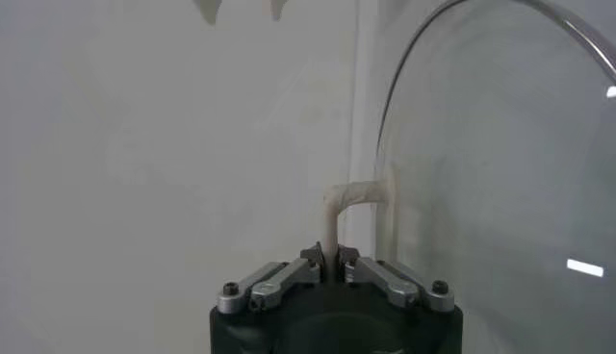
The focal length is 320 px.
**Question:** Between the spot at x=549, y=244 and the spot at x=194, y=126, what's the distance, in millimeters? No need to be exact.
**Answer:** ~509 mm.

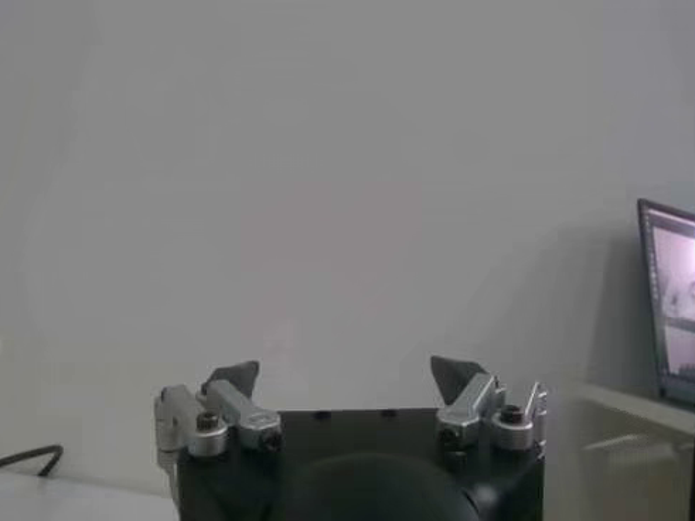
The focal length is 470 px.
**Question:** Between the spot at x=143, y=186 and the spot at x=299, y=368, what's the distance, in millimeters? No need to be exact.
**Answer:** ~281 mm.

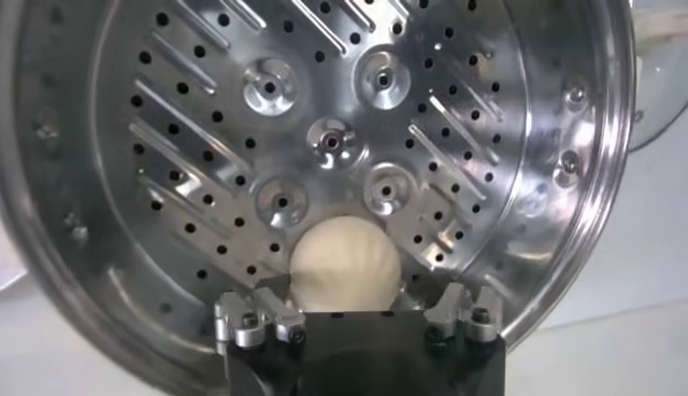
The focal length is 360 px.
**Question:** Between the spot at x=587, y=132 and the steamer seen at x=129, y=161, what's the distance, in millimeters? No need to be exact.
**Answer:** ~270 mm.

